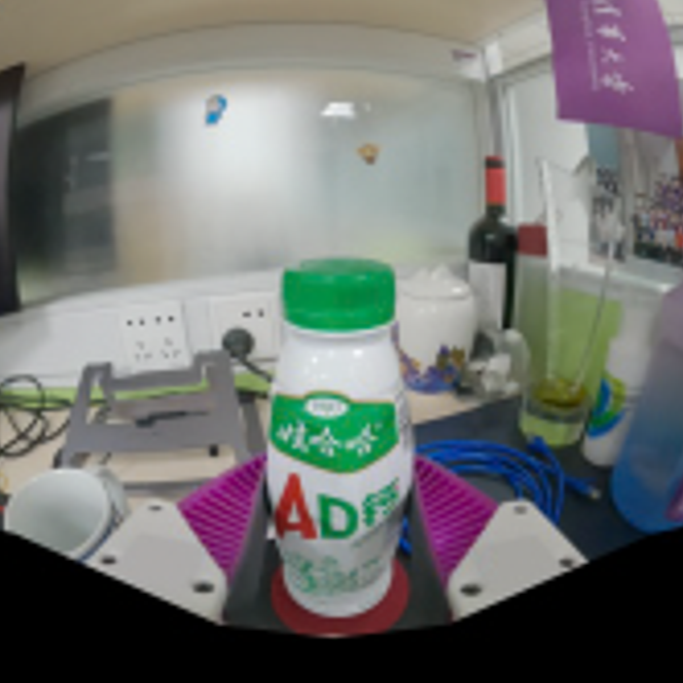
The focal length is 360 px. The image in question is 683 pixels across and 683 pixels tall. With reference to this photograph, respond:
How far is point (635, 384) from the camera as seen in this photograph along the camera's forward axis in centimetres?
21.8

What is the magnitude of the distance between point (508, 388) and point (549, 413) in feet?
0.190

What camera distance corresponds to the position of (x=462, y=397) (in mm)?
414

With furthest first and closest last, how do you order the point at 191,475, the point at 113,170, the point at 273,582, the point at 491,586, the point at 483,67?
the point at 483,67 > the point at 113,170 > the point at 191,475 > the point at 273,582 > the point at 491,586

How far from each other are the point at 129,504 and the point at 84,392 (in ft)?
0.443

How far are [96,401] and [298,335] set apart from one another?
1.464 ft

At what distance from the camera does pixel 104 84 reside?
0.281 meters

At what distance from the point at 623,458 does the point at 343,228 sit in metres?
0.414

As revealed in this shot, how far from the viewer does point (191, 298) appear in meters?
0.392

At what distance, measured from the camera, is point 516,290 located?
1.313 ft

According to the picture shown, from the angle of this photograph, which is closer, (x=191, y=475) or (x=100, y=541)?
(x=100, y=541)

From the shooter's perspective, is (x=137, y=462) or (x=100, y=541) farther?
(x=137, y=462)

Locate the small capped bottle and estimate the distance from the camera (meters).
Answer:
[339, 442], 0.101 meters

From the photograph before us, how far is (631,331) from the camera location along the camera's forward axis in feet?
0.729

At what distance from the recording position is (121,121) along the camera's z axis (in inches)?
12.57

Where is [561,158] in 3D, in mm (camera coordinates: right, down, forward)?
(277, -220, 340)

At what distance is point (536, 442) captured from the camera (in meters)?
0.301

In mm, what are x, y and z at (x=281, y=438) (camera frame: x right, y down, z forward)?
(-18, 30, 107)
